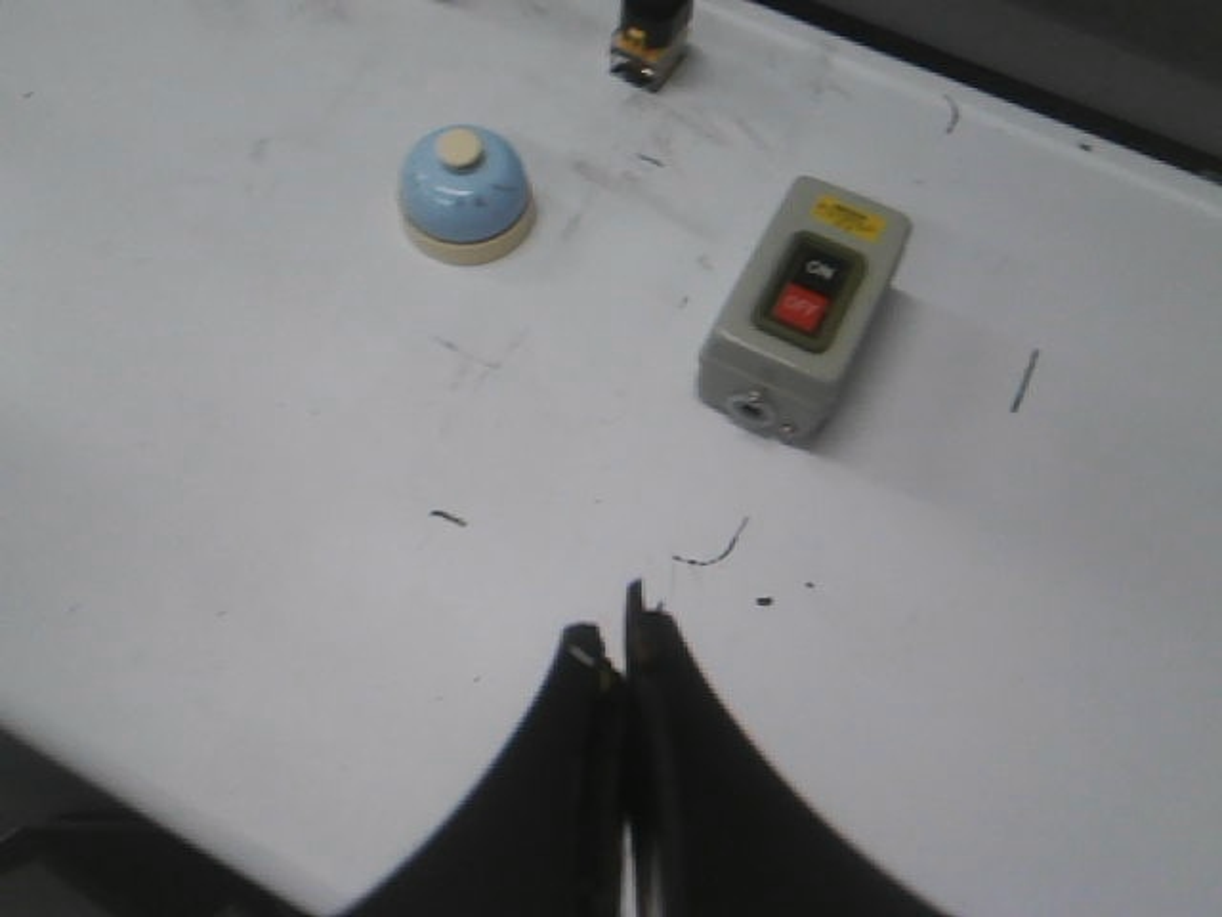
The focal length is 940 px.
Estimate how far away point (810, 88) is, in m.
0.50
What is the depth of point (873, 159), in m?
0.48
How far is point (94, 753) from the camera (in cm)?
32.8
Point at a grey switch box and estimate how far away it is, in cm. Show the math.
Pixel: (787, 335)
Edge pixels: (744, 427), (853, 193)
Size in the image = sqrt((853 - 744)^2 + (427 - 193)^2) = 258 px
Actual size: about 11.0 cm
Depth = focal length * actual size / size in the image = 940 * 11.0 / 258 = 40.1 cm
